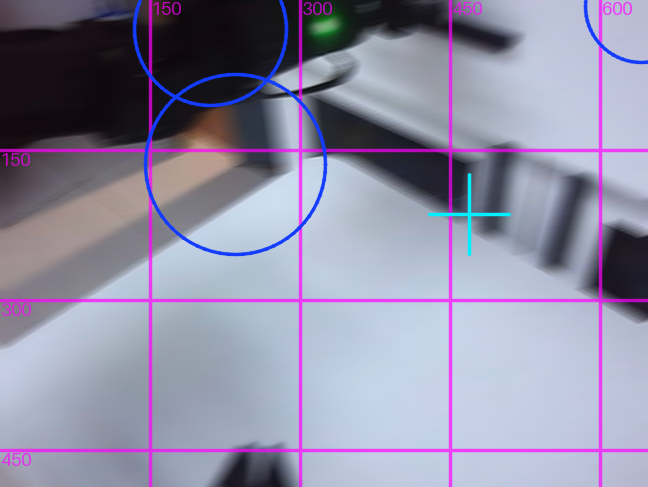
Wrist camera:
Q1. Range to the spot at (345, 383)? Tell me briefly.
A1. Estimated at 0.50 m.

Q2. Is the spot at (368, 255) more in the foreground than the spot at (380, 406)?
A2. No

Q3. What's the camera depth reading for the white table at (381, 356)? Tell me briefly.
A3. The depth is 0.52 m.

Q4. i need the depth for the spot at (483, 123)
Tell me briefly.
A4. It's about 0.59 m away.

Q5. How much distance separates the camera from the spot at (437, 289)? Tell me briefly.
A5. About 0.57 m from the camera.

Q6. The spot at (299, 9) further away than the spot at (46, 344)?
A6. No

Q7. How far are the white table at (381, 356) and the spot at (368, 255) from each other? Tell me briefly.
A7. Somewhere around 0.12 m.

